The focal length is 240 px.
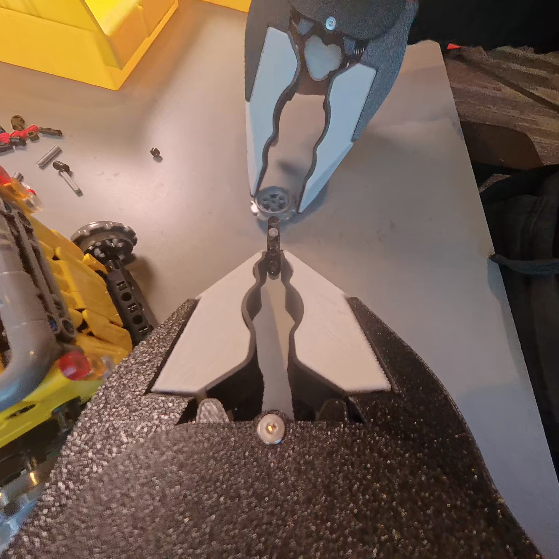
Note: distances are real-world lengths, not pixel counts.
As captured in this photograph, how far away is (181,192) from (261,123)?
0.301ft

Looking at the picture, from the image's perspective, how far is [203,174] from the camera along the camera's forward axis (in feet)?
0.728

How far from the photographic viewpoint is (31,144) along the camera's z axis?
208 mm

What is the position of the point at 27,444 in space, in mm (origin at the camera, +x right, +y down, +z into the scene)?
(-96, 63, 92)

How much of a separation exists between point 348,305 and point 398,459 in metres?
0.052

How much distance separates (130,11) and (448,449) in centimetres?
36.5

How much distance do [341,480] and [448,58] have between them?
9.024ft

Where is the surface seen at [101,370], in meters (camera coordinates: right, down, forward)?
(-0.057, 0.029, 0.076)

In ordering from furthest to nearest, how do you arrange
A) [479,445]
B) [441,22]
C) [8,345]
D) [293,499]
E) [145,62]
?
1. [145,62]
2. [441,22]
3. [479,445]
4. [8,345]
5. [293,499]

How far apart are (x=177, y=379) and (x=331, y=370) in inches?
1.71

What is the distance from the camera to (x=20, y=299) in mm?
62

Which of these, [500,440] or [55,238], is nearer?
[55,238]

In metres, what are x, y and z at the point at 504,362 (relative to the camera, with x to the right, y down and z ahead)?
(0.180, 0.066, 0.192)

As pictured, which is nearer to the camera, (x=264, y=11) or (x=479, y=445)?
(x=264, y=11)

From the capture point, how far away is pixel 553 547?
0.151 m

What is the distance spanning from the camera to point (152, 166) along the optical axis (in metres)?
0.217

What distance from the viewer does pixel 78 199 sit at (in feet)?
0.642

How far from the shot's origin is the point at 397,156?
26.5 centimetres

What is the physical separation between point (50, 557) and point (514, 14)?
0.417 metres

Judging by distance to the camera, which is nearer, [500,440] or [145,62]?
[500,440]

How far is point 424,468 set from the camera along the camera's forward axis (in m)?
0.047

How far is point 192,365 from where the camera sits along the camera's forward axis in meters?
0.070

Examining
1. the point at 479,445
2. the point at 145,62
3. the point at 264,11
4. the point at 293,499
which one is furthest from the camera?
the point at 145,62
